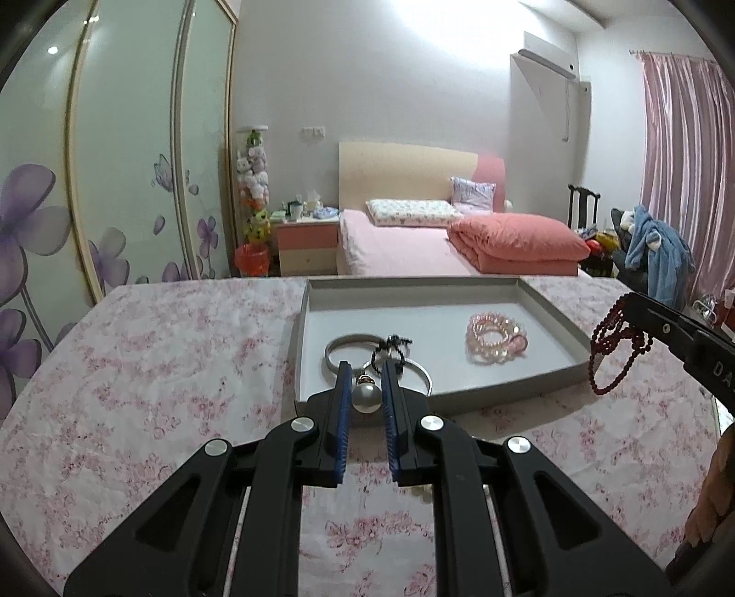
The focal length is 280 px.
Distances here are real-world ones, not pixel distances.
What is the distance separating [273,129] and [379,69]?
99.5cm

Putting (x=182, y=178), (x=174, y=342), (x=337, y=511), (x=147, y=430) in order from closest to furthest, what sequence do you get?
1. (x=337, y=511)
2. (x=147, y=430)
3. (x=174, y=342)
4. (x=182, y=178)

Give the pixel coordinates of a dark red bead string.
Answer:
(613, 349)

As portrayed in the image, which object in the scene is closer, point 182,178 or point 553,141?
point 182,178

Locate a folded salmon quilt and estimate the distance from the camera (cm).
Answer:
[519,244], 119.6 cm

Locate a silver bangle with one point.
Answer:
[352,352]

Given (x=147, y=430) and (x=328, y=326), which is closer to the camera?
(x=147, y=430)

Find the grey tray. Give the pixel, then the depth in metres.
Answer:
(556, 312), 0.326 metres

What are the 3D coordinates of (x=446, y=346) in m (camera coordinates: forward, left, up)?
(0.309, -0.090, -0.054)

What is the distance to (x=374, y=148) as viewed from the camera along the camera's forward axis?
2020 mm

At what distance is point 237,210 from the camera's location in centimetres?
202.2

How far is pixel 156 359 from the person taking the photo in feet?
0.85

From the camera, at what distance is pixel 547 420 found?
0.682 ft

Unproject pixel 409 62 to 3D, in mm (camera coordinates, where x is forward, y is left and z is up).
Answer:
(1730, -356, 1967)

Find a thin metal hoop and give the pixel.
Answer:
(421, 372)

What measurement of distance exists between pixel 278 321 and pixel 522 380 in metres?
0.28

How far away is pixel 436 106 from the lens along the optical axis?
1943 millimetres

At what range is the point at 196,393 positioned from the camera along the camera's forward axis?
0.23 metres

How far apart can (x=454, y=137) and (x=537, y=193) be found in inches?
43.23

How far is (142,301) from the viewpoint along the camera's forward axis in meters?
0.37

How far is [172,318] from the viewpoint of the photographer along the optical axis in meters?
0.33

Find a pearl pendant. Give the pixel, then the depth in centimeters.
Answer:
[366,397], 11.9 centimeters

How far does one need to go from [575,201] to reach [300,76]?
8.938ft
